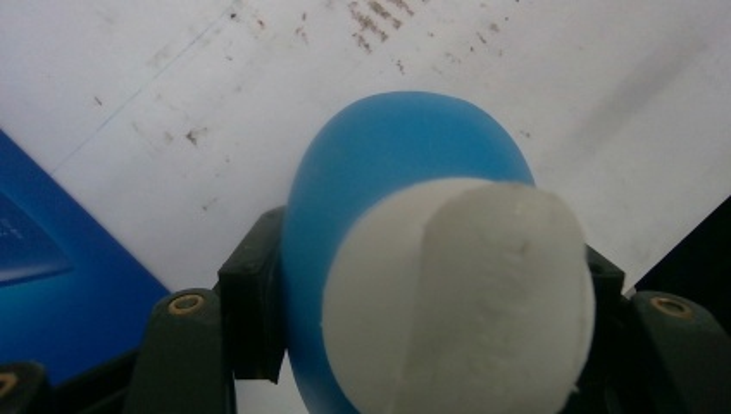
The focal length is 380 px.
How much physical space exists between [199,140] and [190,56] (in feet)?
0.164

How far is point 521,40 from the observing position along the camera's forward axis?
0.229 m

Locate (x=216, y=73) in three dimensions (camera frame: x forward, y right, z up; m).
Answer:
(0.221, -0.089, 0.080)

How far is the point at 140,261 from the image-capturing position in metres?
0.224

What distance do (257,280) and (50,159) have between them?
226 mm

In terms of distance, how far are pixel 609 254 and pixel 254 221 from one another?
224 millimetres

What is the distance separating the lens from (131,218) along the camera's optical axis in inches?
8.77

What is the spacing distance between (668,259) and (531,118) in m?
0.132

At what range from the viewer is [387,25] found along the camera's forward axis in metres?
0.224

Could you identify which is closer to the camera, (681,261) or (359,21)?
(359,21)

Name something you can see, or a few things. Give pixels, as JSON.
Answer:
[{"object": "blue bottle", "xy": [380, 163]}]

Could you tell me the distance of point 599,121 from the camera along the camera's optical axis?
0.766 feet

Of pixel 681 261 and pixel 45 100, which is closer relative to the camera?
pixel 45 100

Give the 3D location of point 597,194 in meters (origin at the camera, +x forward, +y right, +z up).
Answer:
(0.236, 0.147, 0.009)

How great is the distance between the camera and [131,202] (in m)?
0.222

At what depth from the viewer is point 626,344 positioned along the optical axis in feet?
0.222

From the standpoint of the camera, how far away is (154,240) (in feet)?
0.735
